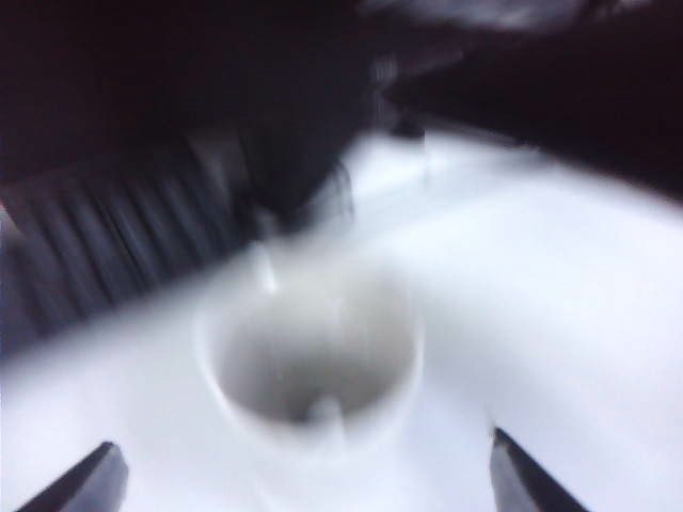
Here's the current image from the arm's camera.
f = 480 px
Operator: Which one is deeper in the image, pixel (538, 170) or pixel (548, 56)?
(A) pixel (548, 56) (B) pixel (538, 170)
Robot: B
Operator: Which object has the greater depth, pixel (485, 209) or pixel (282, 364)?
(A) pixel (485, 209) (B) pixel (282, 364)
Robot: A
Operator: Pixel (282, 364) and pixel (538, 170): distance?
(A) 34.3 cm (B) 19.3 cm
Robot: A
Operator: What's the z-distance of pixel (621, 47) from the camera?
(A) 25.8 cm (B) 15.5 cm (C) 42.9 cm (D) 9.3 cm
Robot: D
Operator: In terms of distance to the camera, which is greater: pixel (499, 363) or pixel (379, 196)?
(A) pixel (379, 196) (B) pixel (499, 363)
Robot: A
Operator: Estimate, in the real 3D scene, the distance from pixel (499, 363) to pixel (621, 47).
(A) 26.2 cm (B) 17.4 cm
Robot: A
